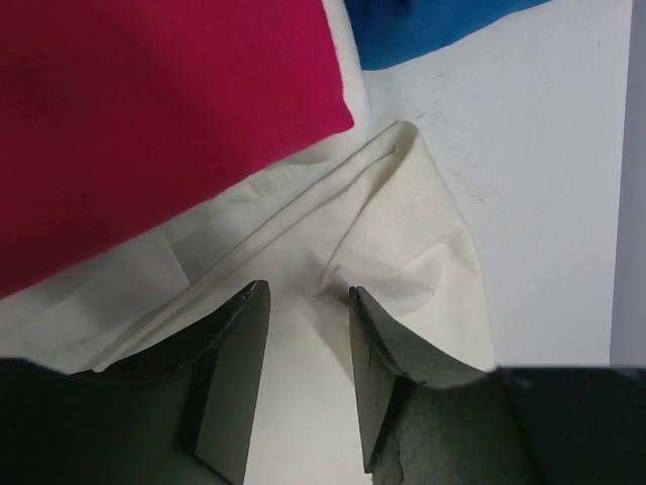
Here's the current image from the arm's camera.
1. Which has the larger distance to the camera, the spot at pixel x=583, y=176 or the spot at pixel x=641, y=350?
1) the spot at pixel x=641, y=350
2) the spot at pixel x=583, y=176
1
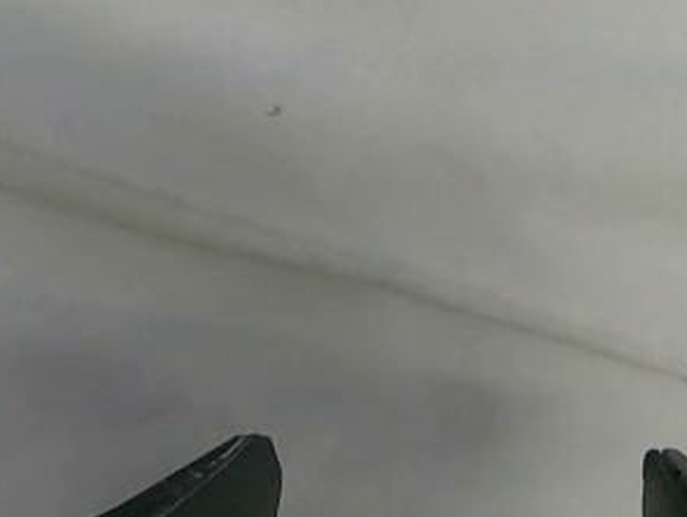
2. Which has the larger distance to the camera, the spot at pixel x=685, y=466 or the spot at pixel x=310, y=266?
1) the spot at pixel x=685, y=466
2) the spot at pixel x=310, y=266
2
